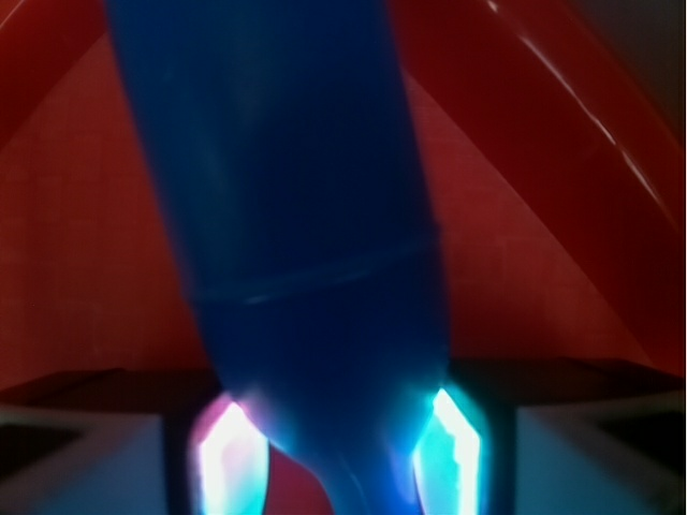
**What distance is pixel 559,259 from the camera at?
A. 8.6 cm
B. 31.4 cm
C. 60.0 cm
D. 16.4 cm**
A.

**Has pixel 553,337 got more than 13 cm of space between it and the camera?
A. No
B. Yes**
A.

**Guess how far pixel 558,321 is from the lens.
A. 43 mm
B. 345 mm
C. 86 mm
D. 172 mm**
C.

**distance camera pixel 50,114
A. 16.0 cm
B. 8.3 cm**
B.

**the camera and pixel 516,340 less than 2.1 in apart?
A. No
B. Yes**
A.

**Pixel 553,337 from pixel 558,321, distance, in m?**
0.004 m.

